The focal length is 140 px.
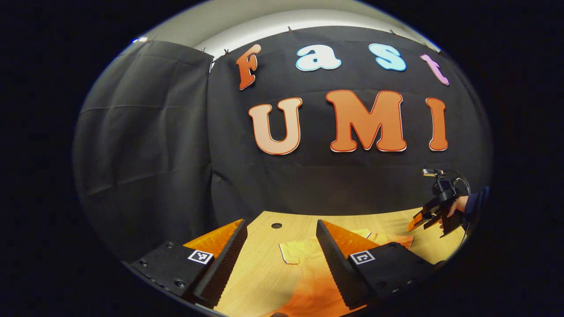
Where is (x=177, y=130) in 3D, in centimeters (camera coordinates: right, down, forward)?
(-59.2, -20.2, 62.8)

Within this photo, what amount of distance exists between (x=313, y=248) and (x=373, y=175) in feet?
1.512

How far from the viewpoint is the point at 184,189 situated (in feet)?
2.095

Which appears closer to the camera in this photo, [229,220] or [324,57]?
[324,57]

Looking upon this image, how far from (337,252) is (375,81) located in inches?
30.37

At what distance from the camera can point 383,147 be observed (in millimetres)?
518

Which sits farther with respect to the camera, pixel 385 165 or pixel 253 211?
pixel 253 211

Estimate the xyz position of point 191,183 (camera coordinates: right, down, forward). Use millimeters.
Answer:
(-520, 145, 686)

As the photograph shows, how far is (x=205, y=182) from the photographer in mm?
776

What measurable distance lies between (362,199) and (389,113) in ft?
1.653

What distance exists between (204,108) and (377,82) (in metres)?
1.051

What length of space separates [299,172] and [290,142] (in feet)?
0.566

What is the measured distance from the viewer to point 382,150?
1.716ft

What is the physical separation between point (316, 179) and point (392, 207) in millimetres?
493

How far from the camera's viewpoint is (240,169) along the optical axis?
79.2 cm

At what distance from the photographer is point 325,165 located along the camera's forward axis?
64.0 centimetres

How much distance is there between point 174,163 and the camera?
606 millimetres

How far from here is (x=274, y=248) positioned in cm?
45.5

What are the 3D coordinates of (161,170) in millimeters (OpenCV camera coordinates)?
(-620, 55, 527)

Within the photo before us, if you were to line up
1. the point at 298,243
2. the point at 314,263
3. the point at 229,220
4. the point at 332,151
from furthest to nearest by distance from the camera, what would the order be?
the point at 229,220
the point at 332,151
the point at 298,243
the point at 314,263

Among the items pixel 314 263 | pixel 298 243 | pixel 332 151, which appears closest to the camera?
pixel 314 263

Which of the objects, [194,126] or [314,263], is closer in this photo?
[314,263]

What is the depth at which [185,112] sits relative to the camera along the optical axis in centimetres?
66.6
